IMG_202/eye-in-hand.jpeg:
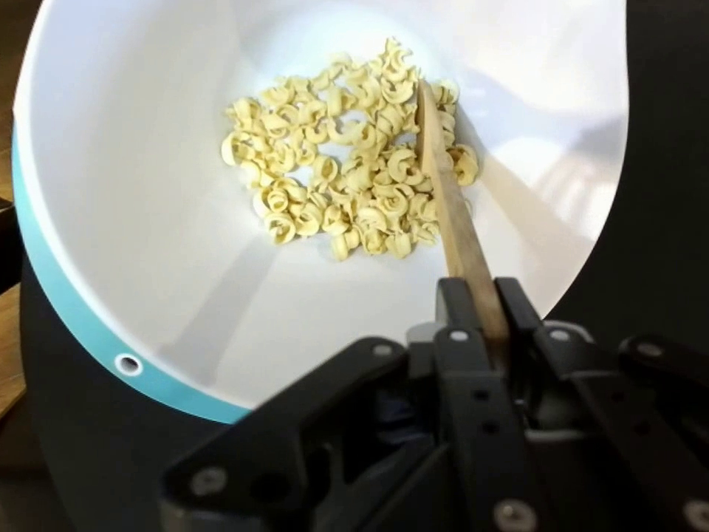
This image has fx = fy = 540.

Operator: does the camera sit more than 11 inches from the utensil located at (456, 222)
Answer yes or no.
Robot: No.
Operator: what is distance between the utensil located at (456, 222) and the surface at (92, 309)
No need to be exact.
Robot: Approximately 8 inches.
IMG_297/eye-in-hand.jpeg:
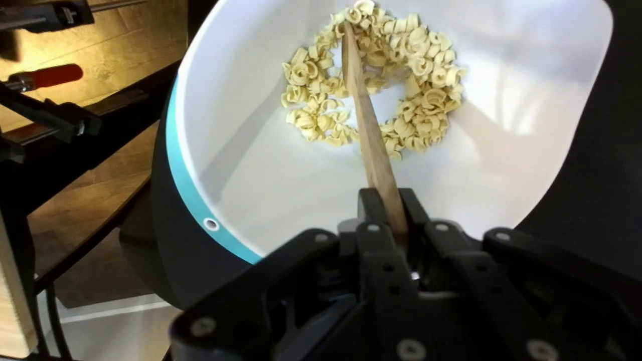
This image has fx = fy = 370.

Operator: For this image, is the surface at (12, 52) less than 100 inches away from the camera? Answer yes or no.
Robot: Yes.
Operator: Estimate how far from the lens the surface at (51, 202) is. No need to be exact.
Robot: Approximately 64 inches.
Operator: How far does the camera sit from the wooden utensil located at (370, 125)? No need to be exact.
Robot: Approximately 8 inches.
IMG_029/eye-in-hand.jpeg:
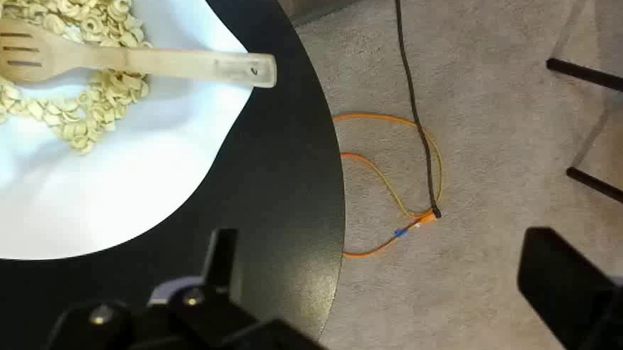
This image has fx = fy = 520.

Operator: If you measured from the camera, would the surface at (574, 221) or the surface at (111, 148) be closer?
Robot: The surface at (111, 148).
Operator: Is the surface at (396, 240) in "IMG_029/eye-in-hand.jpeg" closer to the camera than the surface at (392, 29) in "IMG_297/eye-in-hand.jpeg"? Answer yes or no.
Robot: No.
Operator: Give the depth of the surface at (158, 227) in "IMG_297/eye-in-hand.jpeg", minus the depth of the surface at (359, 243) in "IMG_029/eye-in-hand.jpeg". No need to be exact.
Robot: -50 inches.
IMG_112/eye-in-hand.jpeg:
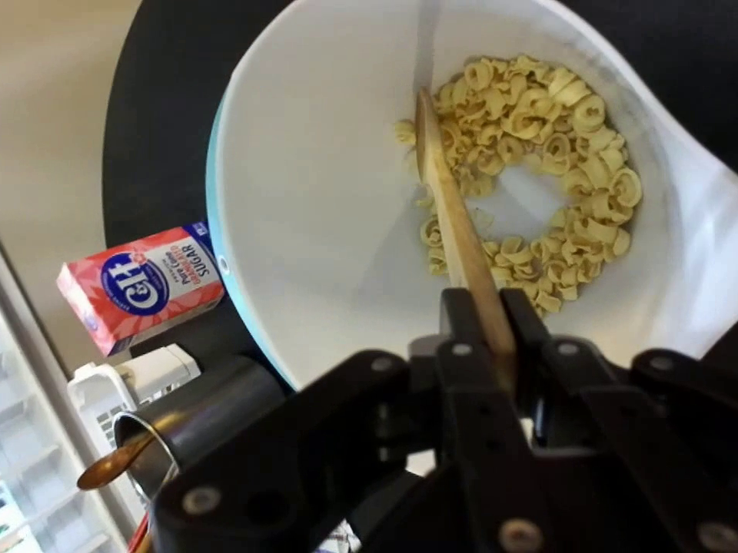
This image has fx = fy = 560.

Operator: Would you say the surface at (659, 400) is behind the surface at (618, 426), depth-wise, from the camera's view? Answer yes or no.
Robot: Yes.
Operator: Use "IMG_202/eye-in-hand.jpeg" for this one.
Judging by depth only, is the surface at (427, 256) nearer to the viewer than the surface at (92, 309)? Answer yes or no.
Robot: No.
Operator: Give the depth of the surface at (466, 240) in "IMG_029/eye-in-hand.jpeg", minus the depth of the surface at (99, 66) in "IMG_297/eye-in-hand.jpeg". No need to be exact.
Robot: 28 inches.
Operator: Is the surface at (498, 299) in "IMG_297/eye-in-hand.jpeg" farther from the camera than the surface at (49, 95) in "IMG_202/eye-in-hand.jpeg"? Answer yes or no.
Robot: No.
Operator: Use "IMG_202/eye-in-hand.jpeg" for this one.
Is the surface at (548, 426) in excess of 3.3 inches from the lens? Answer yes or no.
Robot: Yes.
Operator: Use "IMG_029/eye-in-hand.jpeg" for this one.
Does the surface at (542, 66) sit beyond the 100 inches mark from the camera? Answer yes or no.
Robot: No.
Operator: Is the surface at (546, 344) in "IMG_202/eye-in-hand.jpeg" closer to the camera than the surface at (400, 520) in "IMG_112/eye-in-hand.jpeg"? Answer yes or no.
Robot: No.
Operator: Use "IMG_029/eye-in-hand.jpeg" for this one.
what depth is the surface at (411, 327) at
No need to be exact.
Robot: Approximately 81 inches.
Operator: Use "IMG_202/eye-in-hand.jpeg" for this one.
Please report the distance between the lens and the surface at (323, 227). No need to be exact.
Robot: Approximately 16 inches.
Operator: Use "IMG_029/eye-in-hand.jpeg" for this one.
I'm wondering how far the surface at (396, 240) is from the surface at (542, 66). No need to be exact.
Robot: Approximately 30 inches.
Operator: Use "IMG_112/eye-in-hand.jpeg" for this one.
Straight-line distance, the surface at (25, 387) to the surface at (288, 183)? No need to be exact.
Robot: Approximately 31 inches.
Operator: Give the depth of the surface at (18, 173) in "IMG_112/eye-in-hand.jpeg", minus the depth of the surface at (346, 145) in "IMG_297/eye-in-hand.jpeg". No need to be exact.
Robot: 21 inches.
